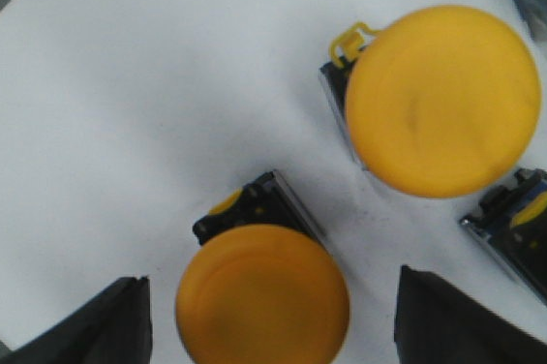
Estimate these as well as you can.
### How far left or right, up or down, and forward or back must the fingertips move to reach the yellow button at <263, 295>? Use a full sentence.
Measured from the fingertips in the gripper frame, the yellow button at <263, 295> lies 0.001 meters left, 0.016 meters up and 0.009 meters back.

